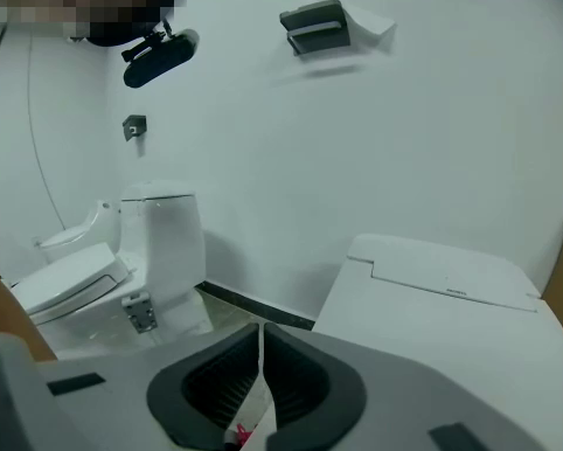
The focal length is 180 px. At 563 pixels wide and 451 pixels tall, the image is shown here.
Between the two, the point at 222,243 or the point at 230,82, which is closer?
the point at 230,82

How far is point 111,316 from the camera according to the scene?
29.3 centimetres

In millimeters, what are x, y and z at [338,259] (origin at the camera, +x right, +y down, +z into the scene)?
(178, 105, 540)

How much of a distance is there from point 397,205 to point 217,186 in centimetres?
62.6

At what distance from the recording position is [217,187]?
0.691m

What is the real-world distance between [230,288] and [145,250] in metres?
0.508

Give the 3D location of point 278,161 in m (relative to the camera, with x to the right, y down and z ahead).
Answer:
(-0.007, -0.200, 0.547)

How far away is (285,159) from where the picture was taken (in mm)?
535

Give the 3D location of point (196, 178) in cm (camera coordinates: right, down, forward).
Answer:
(-37.5, -21.9, 73.5)

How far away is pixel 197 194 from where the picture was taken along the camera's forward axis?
758 mm

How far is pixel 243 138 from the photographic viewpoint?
0.578m

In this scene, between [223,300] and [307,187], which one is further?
[223,300]

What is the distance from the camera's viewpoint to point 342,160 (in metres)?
0.463

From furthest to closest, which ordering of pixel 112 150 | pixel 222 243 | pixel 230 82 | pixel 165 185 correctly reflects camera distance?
pixel 112 150
pixel 222 243
pixel 230 82
pixel 165 185

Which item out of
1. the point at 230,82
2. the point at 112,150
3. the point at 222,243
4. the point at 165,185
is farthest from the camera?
the point at 112,150

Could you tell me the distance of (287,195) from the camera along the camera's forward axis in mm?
563

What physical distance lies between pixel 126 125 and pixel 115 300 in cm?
110.8

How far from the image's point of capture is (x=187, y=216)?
1.589ft

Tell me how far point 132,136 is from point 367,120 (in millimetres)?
1234

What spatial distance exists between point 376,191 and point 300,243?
0.915 feet

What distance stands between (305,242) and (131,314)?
538mm

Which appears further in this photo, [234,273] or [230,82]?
[234,273]

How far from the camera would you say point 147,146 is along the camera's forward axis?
34.33 inches
